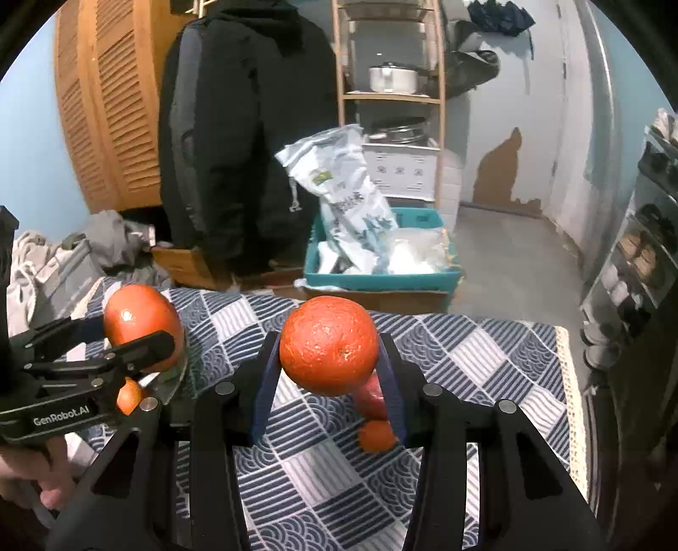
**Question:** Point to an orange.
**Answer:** (329, 346)

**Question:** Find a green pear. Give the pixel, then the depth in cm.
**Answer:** I'd need a view that shows the green pear, and this one doesn't.

